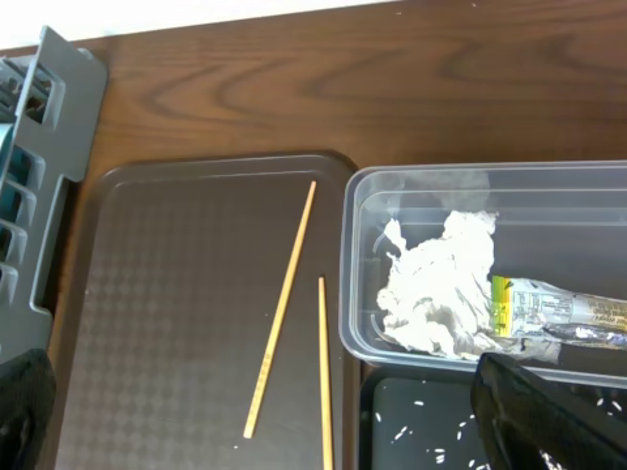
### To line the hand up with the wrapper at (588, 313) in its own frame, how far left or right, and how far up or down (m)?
Right by 0.234 meters, then down by 0.105 meters.

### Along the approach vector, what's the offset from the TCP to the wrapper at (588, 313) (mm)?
Roughly 177 millimeters.

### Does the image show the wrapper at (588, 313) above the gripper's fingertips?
Yes.

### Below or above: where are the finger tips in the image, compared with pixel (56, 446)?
Above.

